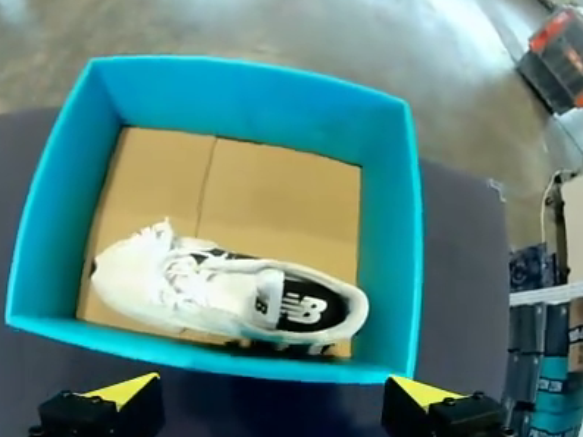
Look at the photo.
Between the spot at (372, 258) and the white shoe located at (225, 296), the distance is 0.186m.
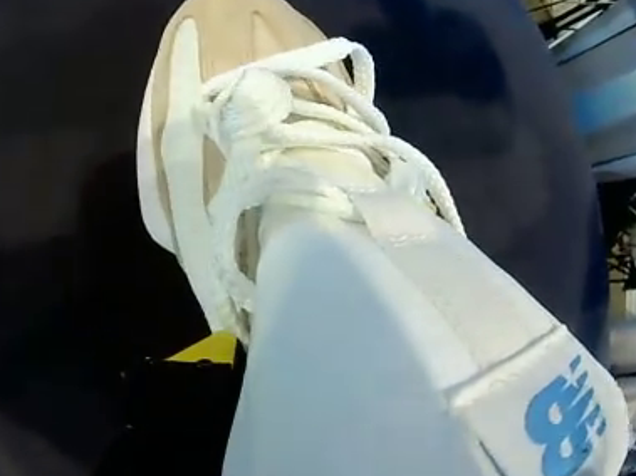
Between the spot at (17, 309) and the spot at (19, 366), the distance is 0.032m.
